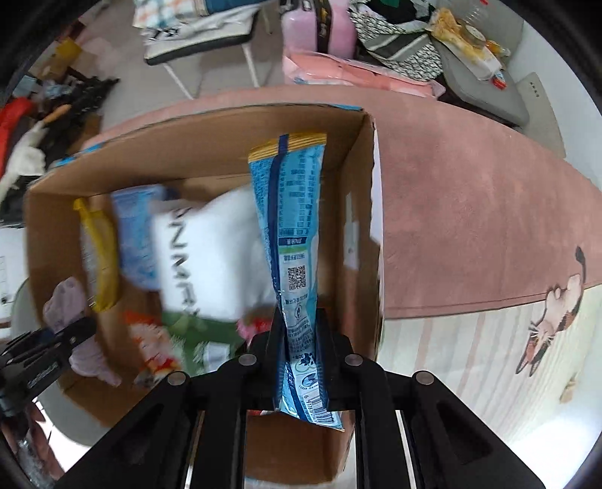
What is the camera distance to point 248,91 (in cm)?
19.5

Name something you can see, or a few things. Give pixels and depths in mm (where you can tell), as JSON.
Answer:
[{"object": "long blue snack packet", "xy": [291, 240], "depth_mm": 102}, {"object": "pink suitcase", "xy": [320, 22]}]

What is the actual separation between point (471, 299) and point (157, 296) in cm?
34.7

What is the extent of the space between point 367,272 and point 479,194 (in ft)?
0.658

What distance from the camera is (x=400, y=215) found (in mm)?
201

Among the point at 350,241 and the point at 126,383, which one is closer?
the point at 350,241

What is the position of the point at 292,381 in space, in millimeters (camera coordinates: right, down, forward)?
(-3, 66, 109)

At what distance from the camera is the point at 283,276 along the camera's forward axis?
0.340 ft

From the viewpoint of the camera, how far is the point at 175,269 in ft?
0.494

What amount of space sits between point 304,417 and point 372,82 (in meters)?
0.778

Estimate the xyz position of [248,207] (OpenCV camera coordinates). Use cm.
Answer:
(-3.3, -3.2, 14.9)

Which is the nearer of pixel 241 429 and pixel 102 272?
pixel 241 429

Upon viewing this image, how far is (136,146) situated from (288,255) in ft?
0.401

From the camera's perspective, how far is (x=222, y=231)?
145mm

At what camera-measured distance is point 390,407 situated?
5.2 centimetres

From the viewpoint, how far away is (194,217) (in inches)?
5.60

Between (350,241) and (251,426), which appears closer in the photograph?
(350,241)

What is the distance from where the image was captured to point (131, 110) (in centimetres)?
88.9
